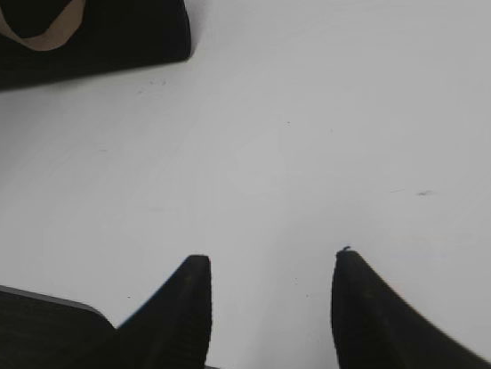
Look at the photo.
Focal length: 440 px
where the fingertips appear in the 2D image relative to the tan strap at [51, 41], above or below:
below
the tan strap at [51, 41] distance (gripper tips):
38.6 cm
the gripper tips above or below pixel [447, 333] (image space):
above
